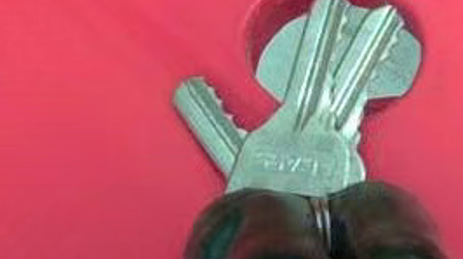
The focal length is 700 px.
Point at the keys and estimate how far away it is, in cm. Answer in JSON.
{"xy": [312, 105], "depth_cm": 11.6}
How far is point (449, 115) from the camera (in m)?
0.110
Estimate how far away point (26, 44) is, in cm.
13.1
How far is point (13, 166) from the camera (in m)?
0.121
